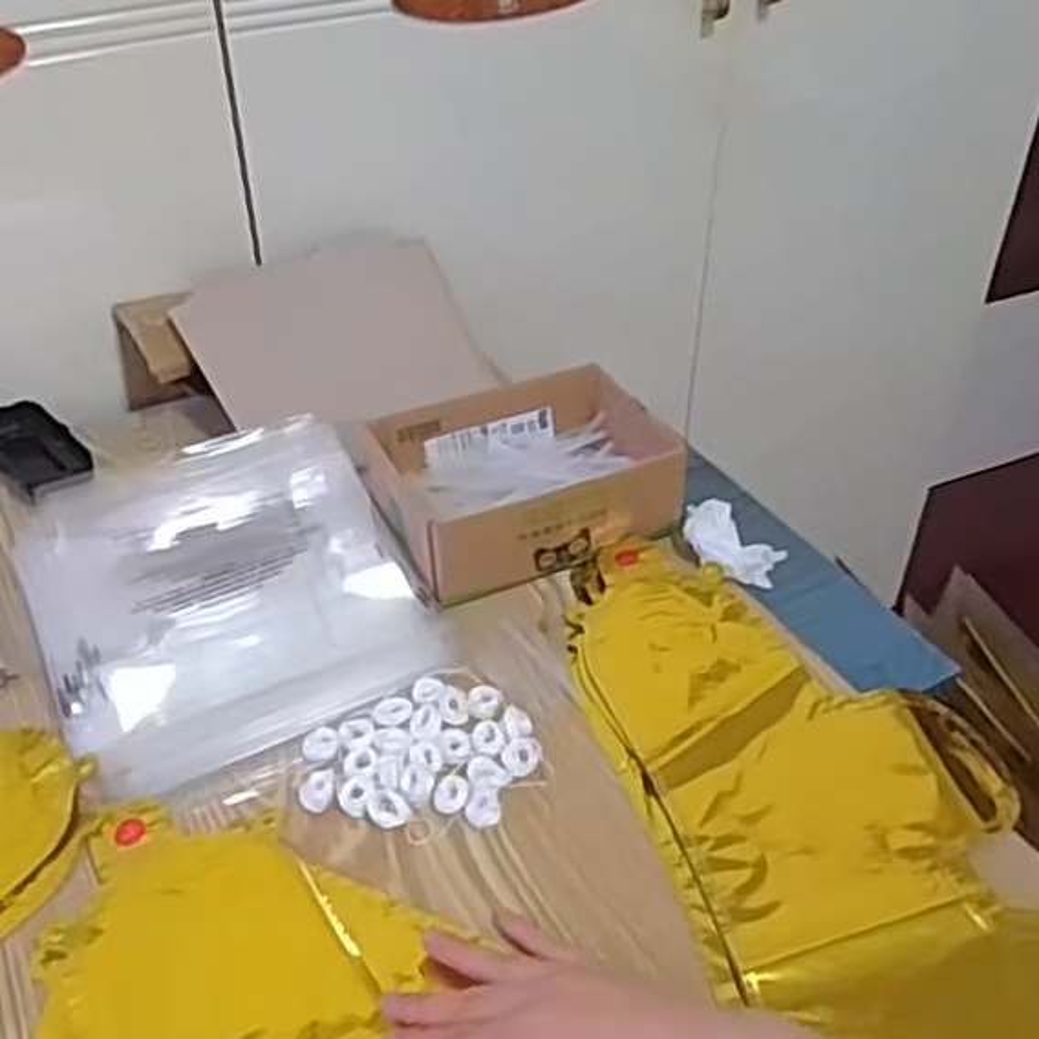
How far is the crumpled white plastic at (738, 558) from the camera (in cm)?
73.8
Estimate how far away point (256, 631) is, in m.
0.685
